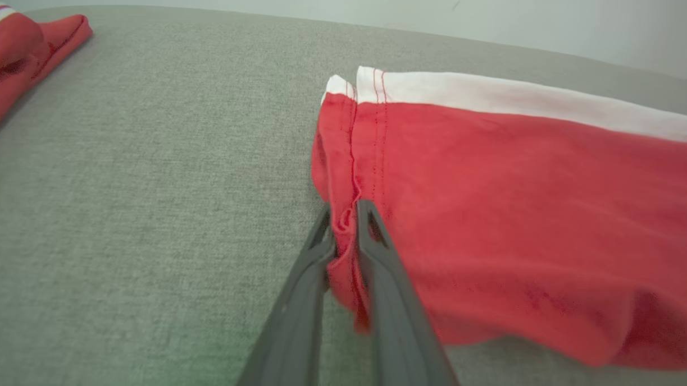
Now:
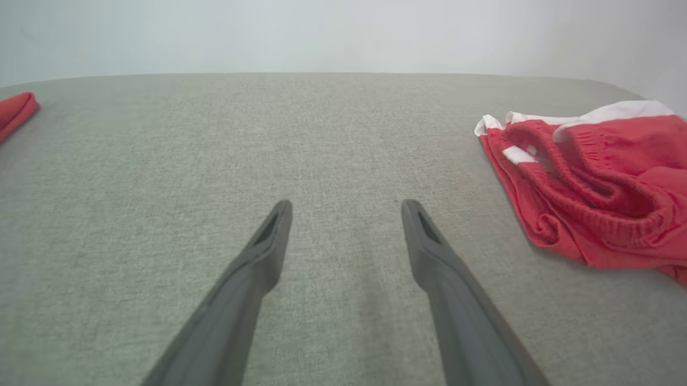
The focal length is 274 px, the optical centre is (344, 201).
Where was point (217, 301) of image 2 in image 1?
on the gripper
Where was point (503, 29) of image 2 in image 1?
[605, 6]
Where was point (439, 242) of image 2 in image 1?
on the gripper
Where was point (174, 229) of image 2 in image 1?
[258, 209]
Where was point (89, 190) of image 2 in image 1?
[152, 143]
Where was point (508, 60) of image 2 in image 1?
[602, 44]
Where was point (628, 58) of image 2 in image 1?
out of view
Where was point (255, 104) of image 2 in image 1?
[336, 59]
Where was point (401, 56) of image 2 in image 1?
[483, 22]
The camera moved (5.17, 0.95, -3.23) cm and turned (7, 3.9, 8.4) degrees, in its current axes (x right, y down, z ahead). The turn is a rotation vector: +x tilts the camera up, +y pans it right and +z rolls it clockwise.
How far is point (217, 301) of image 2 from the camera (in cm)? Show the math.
Same point in image 1: it moves with the camera, so can't triangulate
Estimated depth: about 6.8 cm
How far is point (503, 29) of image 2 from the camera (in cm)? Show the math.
Same point in image 1: (605, 6)
Lens distortion: too large to triangulate
Estimated depth: about 57.0 cm
